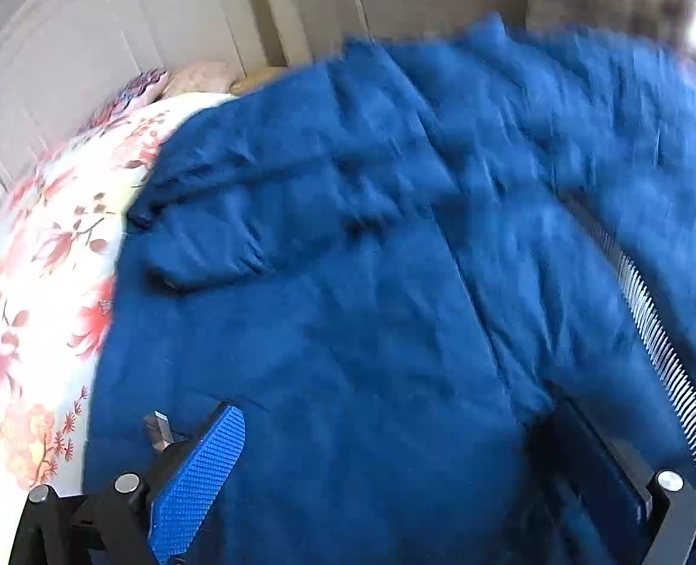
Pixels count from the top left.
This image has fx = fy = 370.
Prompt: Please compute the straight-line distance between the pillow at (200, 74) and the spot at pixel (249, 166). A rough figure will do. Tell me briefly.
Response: About 908 mm.

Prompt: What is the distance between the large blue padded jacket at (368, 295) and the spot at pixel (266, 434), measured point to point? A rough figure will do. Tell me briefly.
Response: The distance is about 64 mm.

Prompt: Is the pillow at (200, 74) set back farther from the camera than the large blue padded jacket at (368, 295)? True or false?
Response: True.

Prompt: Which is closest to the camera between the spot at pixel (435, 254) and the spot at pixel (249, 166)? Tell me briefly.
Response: The spot at pixel (435, 254) is in front.

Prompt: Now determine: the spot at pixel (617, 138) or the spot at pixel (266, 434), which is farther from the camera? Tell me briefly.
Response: The spot at pixel (617, 138) is further away.

